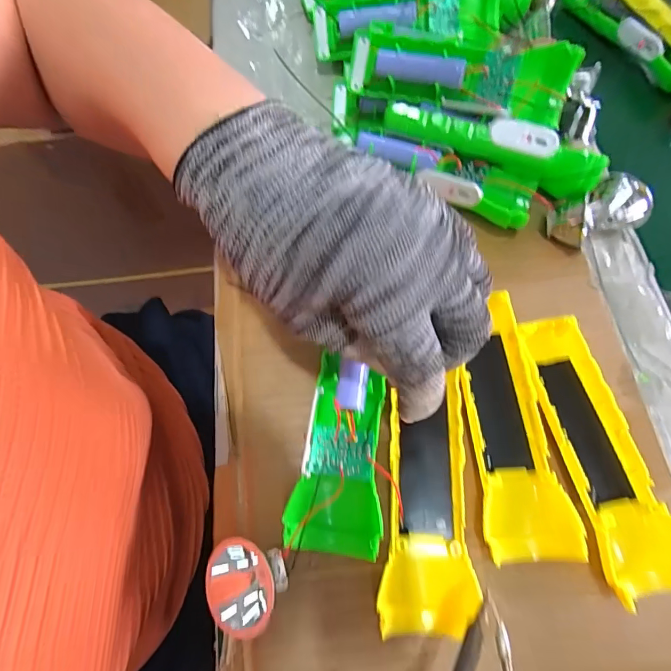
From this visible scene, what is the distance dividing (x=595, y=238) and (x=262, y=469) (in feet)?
0.999

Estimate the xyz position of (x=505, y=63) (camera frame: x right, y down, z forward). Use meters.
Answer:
(0.120, -0.192, 0.287)

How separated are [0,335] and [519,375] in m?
0.278

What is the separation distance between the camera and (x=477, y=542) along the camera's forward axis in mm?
239

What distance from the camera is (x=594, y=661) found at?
0.712 ft

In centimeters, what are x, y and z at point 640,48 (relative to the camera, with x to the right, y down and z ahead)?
(29.0, -27.3, 38.6)

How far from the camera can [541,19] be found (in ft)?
1.209

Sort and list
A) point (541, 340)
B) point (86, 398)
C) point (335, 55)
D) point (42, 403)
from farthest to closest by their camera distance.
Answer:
point (335, 55), point (541, 340), point (86, 398), point (42, 403)

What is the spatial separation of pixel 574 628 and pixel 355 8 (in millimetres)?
466

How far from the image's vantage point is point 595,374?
259mm

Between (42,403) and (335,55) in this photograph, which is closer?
(42,403)

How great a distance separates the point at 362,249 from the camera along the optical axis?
0.137 metres

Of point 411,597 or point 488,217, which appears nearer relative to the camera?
point 411,597

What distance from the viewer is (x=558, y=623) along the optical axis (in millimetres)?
223

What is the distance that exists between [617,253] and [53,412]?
1.262 ft

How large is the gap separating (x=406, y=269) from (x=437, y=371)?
0.048 meters

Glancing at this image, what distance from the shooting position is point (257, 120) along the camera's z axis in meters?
0.163

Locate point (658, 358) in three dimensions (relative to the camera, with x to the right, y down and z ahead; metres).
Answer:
(0.231, 0.016, 0.290)

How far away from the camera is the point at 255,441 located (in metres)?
0.262

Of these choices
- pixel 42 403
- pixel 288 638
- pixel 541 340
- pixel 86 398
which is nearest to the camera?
pixel 42 403

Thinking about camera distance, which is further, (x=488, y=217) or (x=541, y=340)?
(x=488, y=217)

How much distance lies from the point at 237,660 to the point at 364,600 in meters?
0.074

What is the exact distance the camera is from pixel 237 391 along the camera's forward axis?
0.897 ft
